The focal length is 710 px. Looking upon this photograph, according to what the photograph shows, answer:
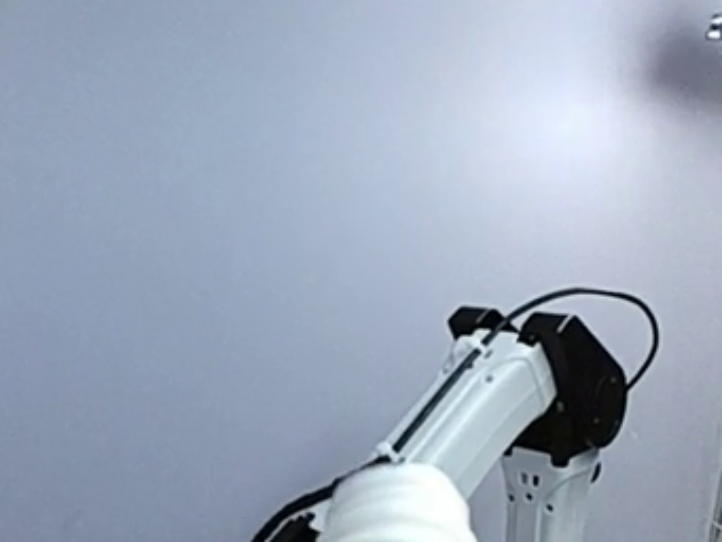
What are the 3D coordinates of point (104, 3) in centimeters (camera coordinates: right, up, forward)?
(-33.2, 34.8, 84.4)

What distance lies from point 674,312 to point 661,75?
0.284 m

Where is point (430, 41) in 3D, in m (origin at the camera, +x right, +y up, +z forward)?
(0.081, 0.270, 0.808)

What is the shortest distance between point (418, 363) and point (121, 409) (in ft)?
1.152

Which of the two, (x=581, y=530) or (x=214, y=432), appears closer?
(x=581, y=530)

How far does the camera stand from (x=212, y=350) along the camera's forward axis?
2.612ft

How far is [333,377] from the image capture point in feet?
2.571

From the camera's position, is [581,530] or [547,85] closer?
[581,530]

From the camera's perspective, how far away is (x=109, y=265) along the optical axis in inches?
32.05

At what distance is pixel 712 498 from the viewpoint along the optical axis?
2.427ft

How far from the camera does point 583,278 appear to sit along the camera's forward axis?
773mm

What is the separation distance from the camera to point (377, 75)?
0.809m

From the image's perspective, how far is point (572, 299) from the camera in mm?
773

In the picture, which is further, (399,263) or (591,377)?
(399,263)

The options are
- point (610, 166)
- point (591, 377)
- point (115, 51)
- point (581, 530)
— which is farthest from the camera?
point (115, 51)

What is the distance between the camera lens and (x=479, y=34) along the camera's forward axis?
31.66 inches

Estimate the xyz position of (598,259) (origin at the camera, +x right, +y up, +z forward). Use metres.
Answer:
(0.267, 0.015, 0.774)

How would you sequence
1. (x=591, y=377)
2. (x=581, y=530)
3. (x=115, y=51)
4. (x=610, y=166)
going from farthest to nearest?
1. (x=115, y=51)
2. (x=610, y=166)
3. (x=581, y=530)
4. (x=591, y=377)

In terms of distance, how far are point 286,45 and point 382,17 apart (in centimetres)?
11.7

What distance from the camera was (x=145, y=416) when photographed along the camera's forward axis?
2.609 feet

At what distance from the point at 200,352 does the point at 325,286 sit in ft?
0.532

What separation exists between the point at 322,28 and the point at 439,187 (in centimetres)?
23.8

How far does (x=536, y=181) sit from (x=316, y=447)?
389 mm
